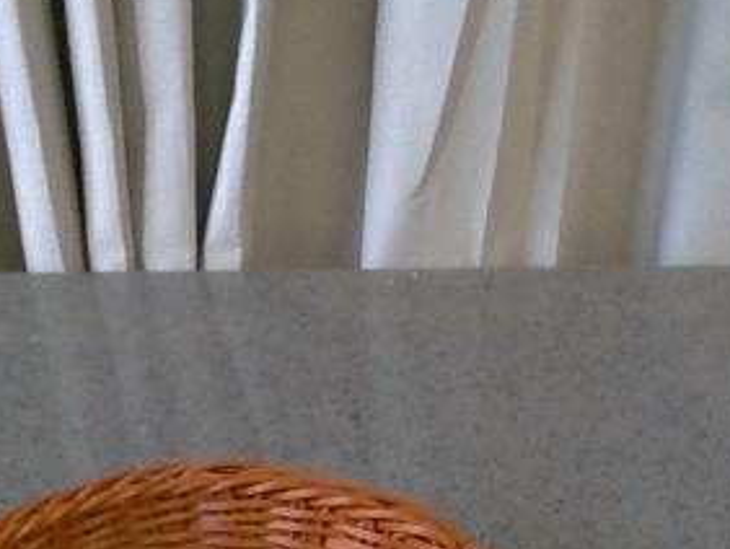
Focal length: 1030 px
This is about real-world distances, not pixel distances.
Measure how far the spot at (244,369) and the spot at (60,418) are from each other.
approx. 10 cm
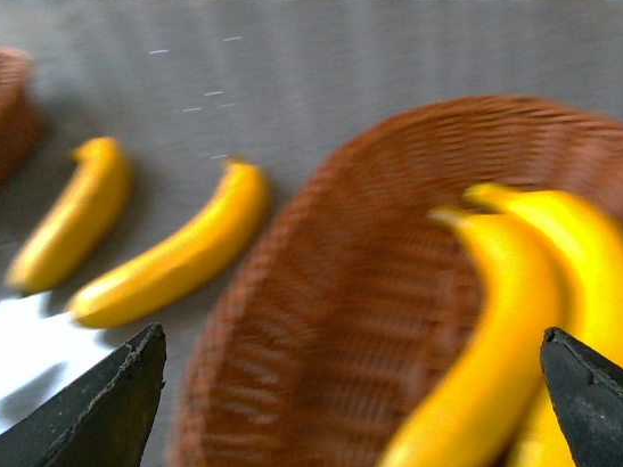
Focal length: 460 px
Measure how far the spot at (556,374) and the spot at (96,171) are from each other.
approx. 37 cm
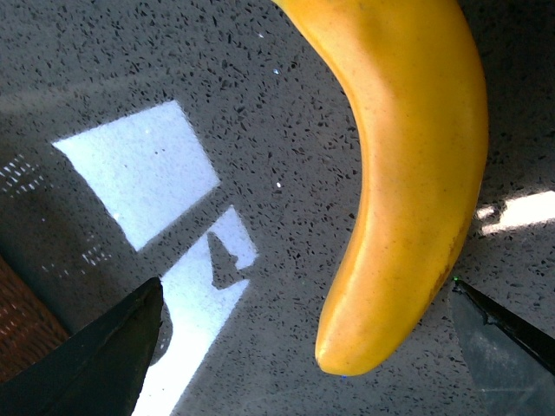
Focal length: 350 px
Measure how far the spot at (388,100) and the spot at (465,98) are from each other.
approx. 2 cm
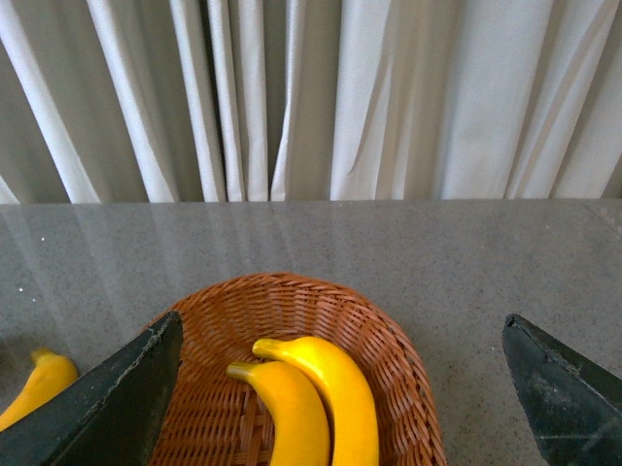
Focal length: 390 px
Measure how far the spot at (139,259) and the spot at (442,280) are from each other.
approx. 40 cm
